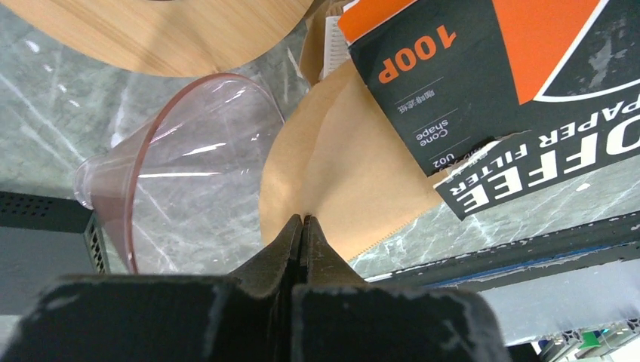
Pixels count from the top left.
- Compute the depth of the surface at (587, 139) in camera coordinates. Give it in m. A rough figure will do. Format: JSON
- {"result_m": 0.14}
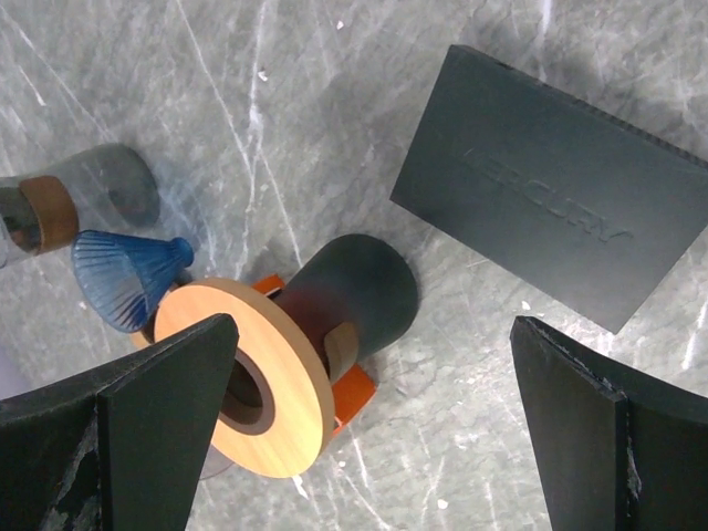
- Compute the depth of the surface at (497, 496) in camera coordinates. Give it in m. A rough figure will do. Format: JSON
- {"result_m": 0.38}
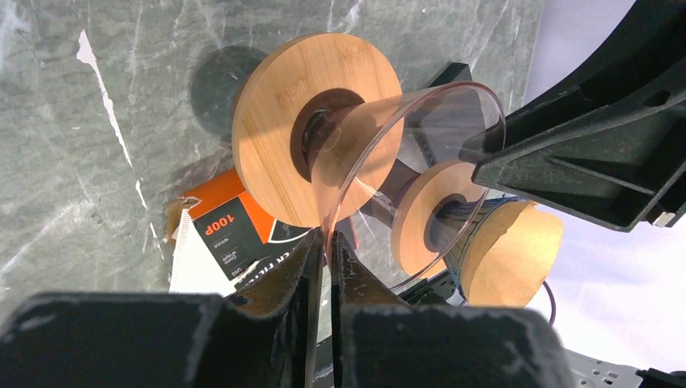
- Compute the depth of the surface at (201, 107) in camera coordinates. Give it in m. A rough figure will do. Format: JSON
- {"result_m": 0.30}
